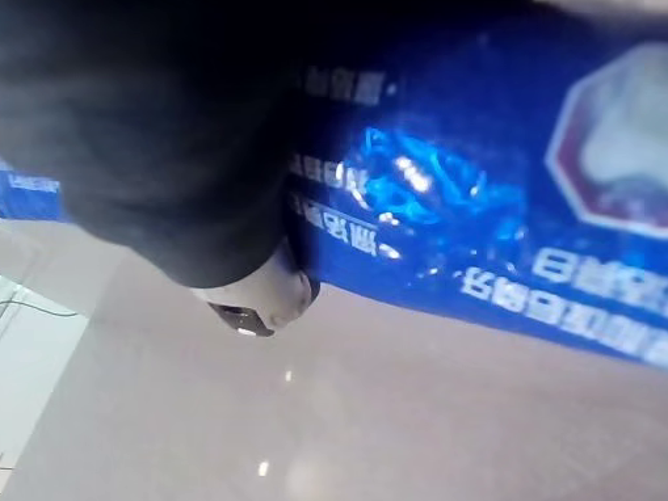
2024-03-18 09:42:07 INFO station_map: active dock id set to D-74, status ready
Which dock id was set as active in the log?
D-74
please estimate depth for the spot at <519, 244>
6.6 cm
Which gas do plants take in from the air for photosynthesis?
Carbon dioxide
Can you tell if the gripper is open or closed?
No, it isn't clear from this view
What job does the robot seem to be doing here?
Possibly handling a printed plastic package
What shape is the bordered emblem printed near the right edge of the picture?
It looks like an octagon, though part of it is cut off by the edge of the photo.
